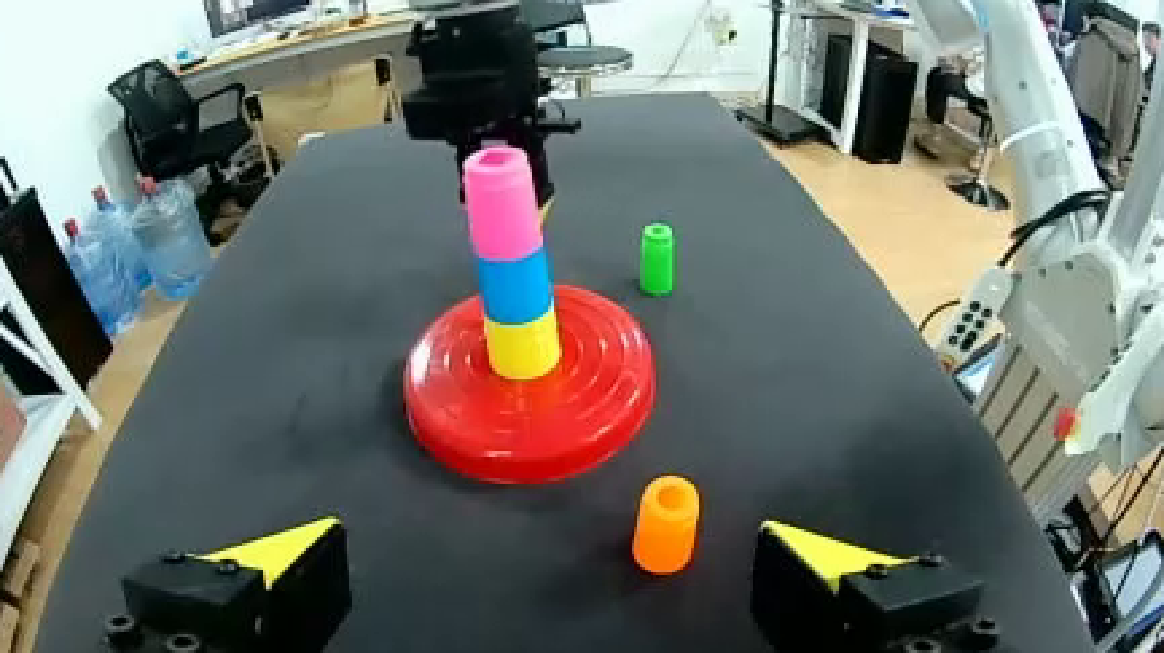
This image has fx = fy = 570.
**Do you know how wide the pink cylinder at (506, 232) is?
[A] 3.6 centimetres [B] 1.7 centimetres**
A

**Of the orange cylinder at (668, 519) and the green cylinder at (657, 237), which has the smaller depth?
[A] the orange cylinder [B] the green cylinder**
A

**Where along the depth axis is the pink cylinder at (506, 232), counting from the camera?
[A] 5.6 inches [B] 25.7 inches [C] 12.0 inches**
C

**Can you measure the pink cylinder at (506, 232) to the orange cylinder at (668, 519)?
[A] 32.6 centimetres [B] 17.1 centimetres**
B

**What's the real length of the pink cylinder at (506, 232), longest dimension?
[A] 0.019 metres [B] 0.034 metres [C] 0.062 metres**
C

